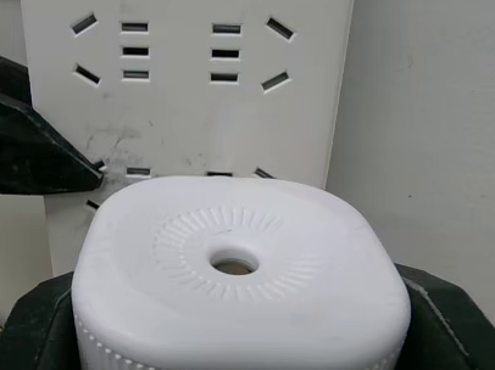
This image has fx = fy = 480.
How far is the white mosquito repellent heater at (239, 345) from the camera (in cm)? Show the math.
Real span ~ 4.9 cm
Edges: (79, 340), (398, 350)
Span in pixels = sqrt((398 - 79)**2 + (350 - 340)**2) = 319 px
Depth = focal length * real span / span in pixels = 480 * 4.9 / 319 = 7.4 cm
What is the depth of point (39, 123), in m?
0.126
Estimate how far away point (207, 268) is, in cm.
8.2
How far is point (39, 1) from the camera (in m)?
0.119
